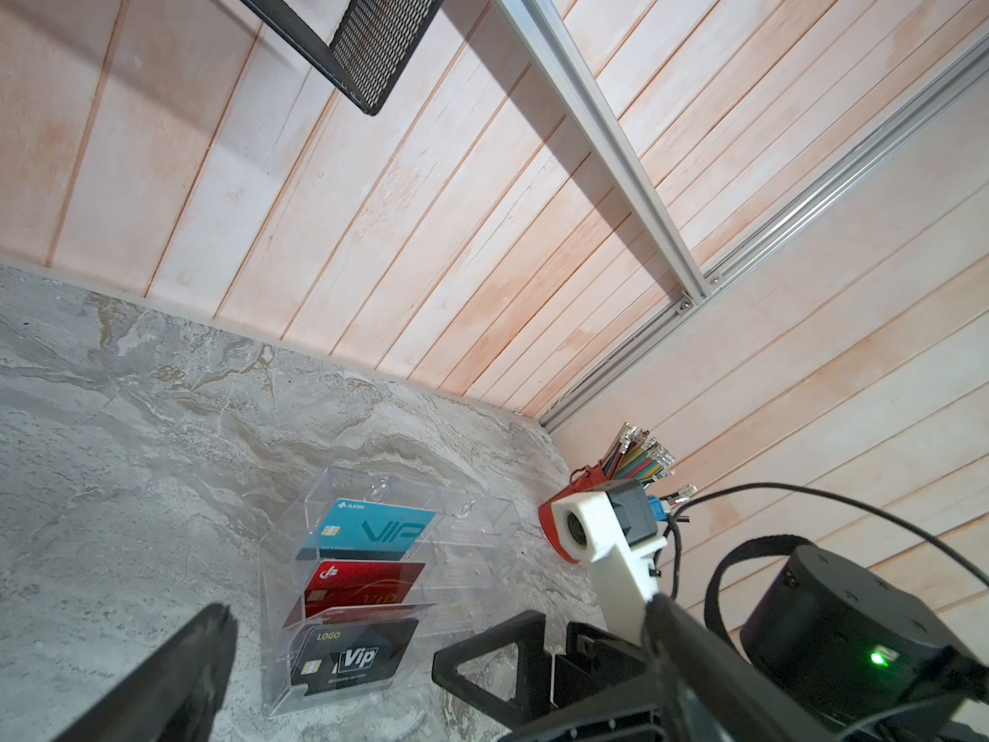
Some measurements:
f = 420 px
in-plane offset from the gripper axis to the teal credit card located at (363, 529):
left: 0.05 metres, down: 0.12 metres
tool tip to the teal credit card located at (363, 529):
0.19 metres
